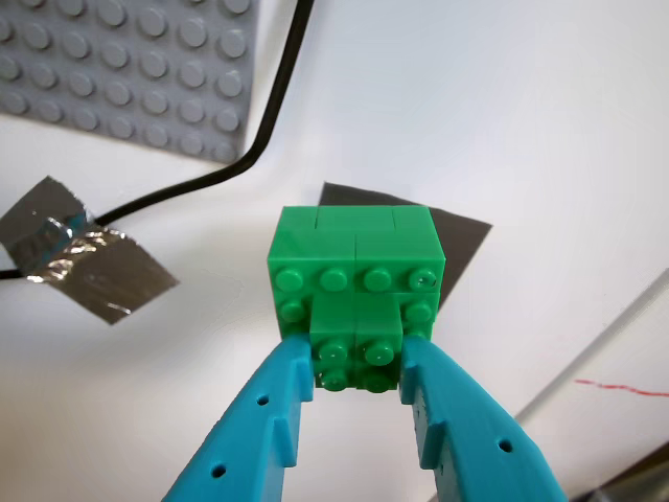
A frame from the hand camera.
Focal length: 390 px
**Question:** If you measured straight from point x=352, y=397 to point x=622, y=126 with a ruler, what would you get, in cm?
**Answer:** 11.8cm

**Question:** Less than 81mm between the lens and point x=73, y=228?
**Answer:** no

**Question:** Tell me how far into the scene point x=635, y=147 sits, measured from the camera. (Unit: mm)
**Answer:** 96mm

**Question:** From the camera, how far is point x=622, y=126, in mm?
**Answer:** 93mm

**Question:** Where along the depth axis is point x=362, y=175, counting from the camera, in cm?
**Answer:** 9.8cm

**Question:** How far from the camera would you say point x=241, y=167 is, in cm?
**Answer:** 8.4cm

